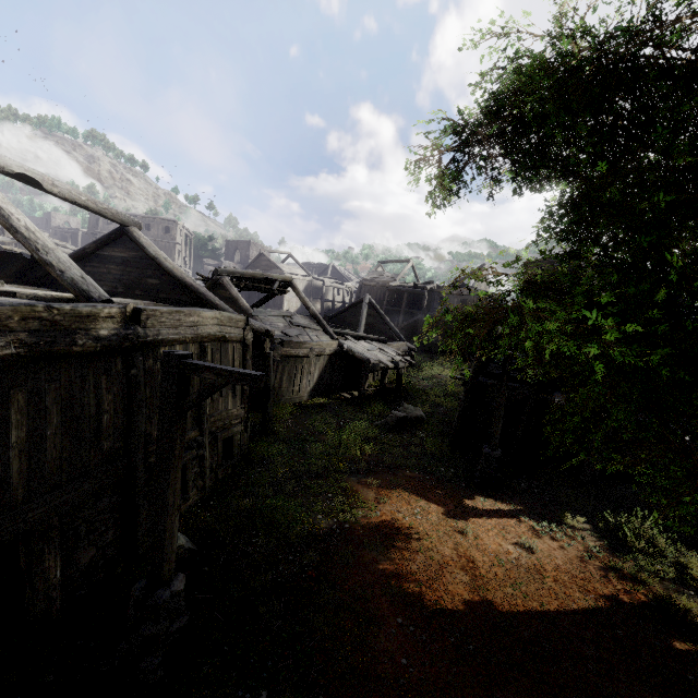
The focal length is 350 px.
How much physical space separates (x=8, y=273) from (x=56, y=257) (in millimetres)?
7296

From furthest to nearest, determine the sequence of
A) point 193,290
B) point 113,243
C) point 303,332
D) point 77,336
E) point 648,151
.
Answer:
point 303,332
point 113,243
point 193,290
point 77,336
point 648,151

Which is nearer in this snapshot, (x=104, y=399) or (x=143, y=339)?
(x=104, y=399)

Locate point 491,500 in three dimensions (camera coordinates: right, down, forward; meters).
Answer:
(4.58, 4.86, 11.22)

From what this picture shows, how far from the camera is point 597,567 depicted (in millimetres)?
8617

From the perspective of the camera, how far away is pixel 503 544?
916cm

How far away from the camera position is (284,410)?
1647cm

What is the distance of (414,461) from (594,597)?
6.37 meters

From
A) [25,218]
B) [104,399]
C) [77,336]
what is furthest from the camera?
[25,218]

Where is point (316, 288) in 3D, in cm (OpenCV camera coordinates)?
(-456, -858, 4947)

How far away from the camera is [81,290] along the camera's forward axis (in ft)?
21.4

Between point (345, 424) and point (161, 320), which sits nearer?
point (161, 320)

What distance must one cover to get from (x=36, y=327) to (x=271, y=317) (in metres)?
13.1

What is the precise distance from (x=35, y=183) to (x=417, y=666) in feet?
44.9

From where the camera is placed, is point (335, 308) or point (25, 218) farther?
point (335, 308)

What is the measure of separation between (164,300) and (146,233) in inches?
1612

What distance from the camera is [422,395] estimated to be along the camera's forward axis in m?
22.7

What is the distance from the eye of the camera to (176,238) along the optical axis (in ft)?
149

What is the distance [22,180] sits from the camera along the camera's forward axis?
882 cm

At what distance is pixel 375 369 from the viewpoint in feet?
66.0

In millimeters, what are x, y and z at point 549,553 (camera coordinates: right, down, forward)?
(5147, 5260, 8977)

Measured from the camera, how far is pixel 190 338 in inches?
330

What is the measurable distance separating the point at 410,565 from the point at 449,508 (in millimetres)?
2943
